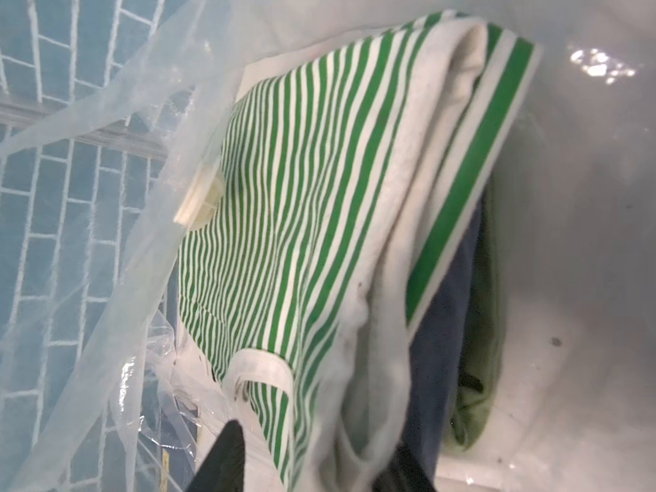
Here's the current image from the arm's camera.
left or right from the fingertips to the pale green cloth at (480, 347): right
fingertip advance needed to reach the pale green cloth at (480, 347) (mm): 38
